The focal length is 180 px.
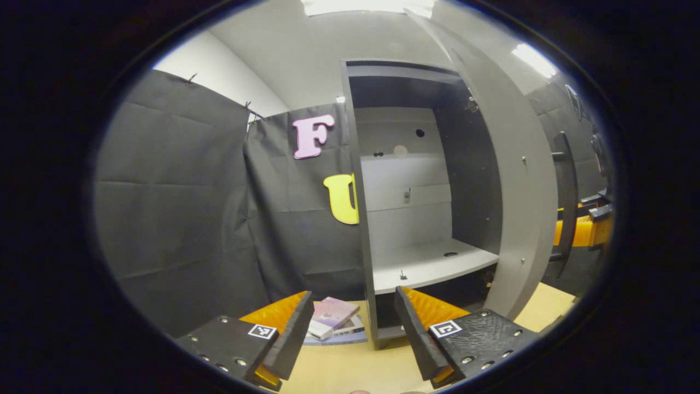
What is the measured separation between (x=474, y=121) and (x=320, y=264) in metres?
1.03

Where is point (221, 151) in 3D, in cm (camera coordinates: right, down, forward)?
(-76.2, -33.1, 81.6)

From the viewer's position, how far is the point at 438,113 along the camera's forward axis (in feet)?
1.93

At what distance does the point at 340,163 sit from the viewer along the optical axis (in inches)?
40.69

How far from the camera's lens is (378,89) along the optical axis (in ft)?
1.53

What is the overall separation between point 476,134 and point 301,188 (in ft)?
3.00

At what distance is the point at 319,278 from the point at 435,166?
89.6cm

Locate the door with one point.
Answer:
(525,192)

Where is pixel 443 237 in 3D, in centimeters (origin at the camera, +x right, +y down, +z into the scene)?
(39.5, 17.7, 64.0)

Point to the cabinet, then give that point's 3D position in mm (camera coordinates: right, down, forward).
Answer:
(406,175), at (220, -106, 640)

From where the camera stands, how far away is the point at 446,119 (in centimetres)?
54.6

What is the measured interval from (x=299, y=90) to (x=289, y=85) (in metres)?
0.25

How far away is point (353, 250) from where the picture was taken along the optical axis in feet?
3.07

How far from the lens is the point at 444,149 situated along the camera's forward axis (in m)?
0.62

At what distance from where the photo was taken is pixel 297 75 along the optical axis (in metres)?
1.91

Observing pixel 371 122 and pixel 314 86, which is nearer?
pixel 371 122

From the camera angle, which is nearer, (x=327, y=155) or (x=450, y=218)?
(x=450, y=218)

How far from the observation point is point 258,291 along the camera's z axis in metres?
0.83

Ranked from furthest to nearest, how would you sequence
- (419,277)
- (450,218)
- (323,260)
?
(323,260) → (450,218) → (419,277)

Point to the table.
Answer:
[339, 372]
